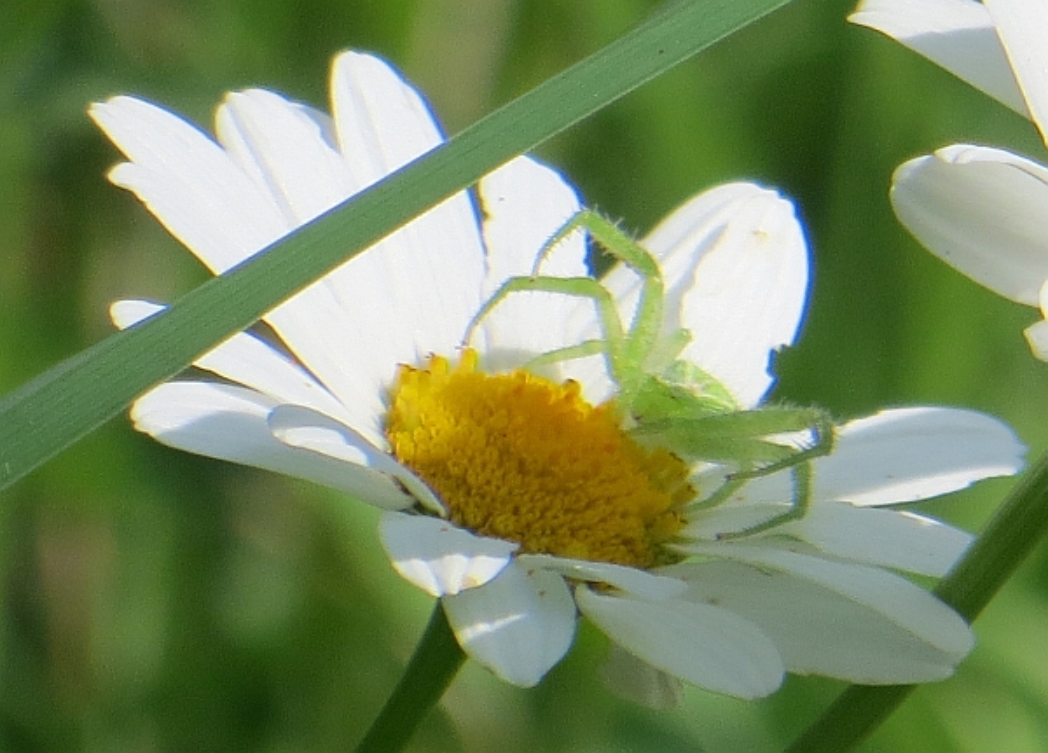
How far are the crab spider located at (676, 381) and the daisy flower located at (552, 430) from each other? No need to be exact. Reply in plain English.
~1 centimetre

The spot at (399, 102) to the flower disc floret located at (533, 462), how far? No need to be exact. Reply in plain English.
Just about 2 centimetres.

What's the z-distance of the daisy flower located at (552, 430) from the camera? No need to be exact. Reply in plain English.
About 10 centimetres from the camera.

